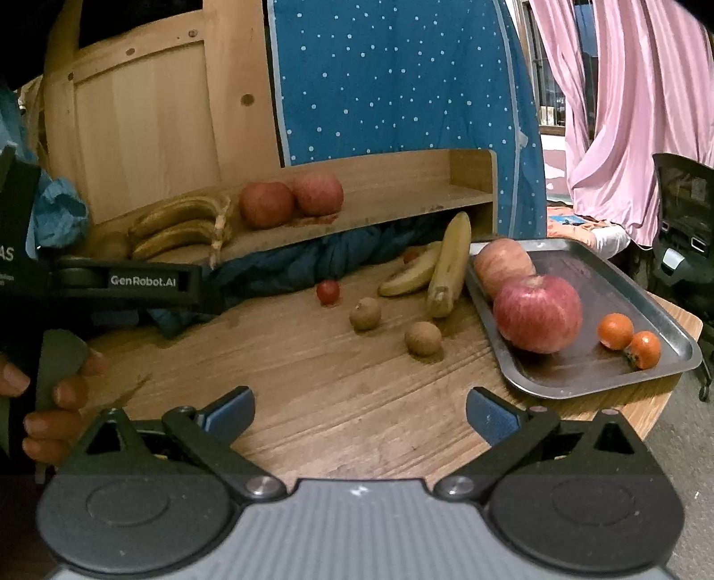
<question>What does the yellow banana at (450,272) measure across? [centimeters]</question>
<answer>2.9</answer>
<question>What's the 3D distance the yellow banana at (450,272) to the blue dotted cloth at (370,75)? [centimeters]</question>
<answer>35.9</answer>
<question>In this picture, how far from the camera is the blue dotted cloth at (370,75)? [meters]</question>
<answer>0.424</answer>
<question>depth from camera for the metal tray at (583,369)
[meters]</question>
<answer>0.209</answer>
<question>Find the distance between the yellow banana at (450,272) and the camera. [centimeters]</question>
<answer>30.6</answer>
